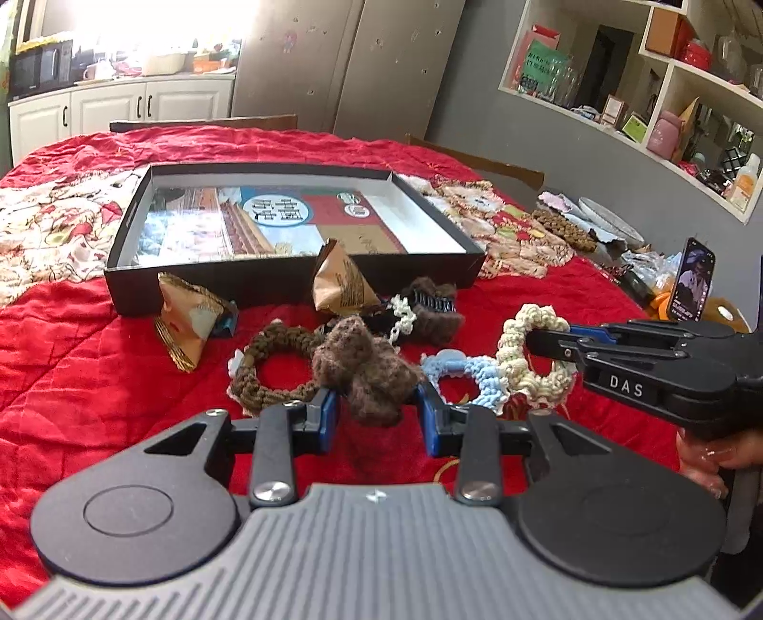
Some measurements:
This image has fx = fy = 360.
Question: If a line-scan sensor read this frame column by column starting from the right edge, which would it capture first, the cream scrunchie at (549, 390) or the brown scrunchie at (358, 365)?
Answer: the cream scrunchie

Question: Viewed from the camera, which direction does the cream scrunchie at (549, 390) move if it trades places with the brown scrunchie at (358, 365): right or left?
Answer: left

